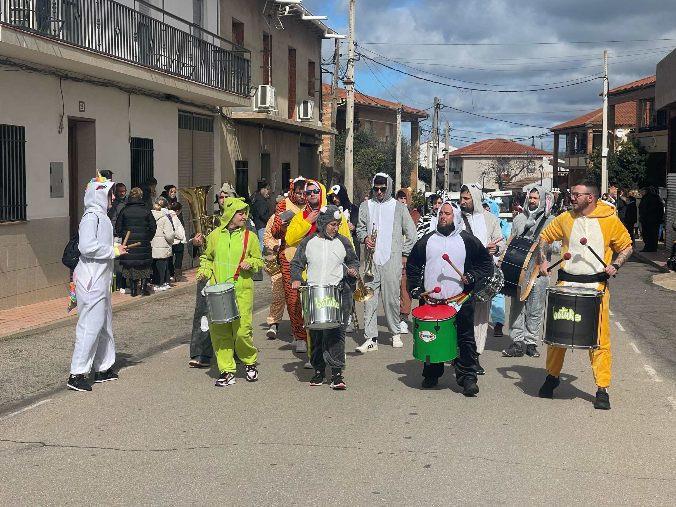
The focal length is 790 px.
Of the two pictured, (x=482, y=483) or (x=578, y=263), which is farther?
(x=578, y=263)

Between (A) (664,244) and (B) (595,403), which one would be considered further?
(A) (664,244)

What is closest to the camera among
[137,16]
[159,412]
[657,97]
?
[159,412]

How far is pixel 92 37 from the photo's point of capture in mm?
13781

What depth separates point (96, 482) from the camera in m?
4.84

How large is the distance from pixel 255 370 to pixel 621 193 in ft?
89.3

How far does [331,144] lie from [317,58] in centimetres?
372

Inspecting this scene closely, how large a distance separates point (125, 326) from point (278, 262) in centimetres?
312

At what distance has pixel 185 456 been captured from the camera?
532 cm

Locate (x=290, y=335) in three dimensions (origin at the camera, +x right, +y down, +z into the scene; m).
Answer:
(-0.63, 1.09, 10.38)

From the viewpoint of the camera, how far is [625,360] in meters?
8.83

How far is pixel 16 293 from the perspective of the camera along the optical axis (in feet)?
39.8

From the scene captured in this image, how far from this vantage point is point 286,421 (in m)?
6.18

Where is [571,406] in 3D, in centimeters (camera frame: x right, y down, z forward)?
(201, 131, 676)

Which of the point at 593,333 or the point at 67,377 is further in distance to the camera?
the point at 67,377

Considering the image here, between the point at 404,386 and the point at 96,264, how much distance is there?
3.13 meters

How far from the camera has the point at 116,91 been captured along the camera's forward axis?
1560 centimetres

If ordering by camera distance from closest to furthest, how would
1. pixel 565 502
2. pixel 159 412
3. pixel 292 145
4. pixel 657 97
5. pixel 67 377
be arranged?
pixel 565 502, pixel 159 412, pixel 67 377, pixel 657 97, pixel 292 145

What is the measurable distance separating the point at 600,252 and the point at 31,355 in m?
6.23

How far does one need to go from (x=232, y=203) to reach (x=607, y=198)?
1271 cm

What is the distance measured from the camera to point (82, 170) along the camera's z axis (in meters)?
14.9

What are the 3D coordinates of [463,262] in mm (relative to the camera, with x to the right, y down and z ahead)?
(1168, 79, 7289)

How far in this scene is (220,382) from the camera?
7414mm
